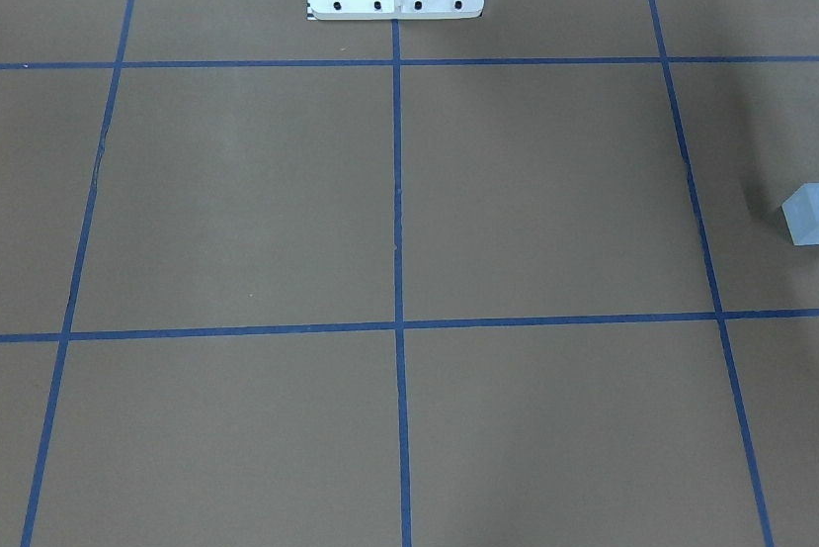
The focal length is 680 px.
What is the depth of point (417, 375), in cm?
80.8
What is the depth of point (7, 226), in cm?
85.8
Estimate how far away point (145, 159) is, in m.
0.912
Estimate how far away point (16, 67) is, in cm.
96.4
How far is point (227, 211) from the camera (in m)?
0.888
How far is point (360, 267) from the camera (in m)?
0.862
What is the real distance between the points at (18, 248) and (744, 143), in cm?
97.4
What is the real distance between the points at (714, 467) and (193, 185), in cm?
72.8
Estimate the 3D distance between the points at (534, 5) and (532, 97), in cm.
17.9
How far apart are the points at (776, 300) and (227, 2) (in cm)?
88.3
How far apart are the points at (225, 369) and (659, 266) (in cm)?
55.5
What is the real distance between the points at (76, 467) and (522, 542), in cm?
49.4
